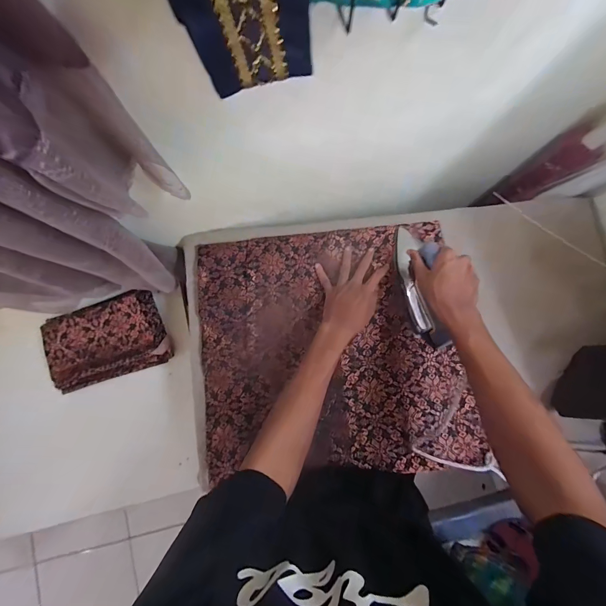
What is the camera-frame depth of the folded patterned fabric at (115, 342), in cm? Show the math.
Edges: (45, 358), (162, 322)
Real span across the line of sight ≈ 27.5 cm
Apparent span = √((162 − 45)² + (358 − 322)²) = 122 px
Focal length ≈ 320 px
Distance = focal length × real span / apparent span = 320 × 27.5 / 122 = 72.1 cm
